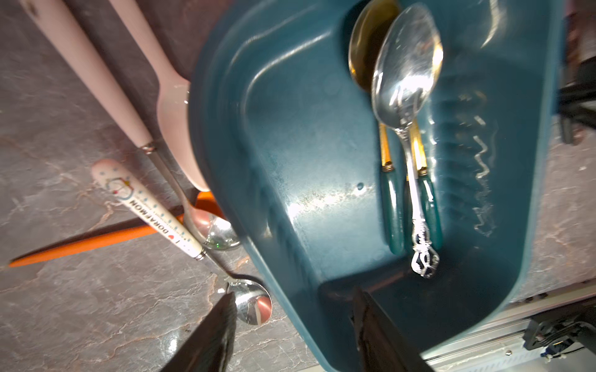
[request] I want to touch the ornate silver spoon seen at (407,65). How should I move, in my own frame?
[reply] Right by 6.7 centimeters, then up by 9.1 centimeters, then forward by 8.0 centimeters.
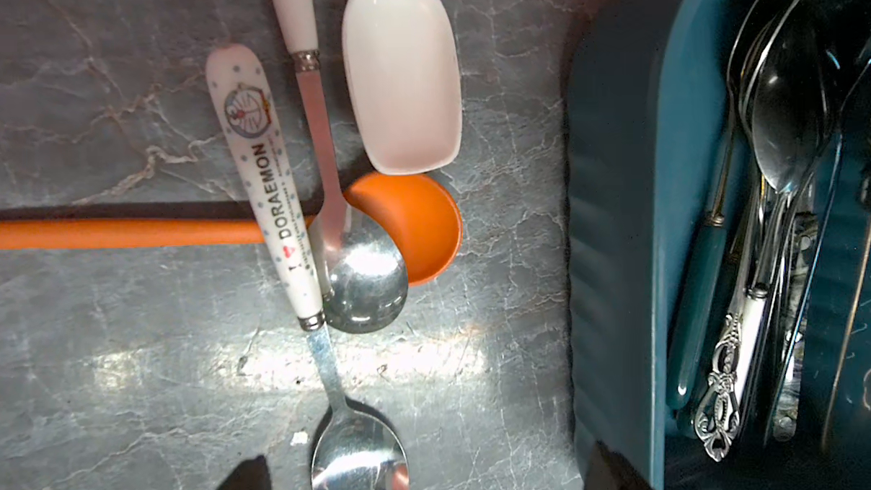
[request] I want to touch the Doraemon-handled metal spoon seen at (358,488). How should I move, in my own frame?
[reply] Left by 2.8 centimeters, then down by 8.4 centimeters, then forward by 5.6 centimeters.
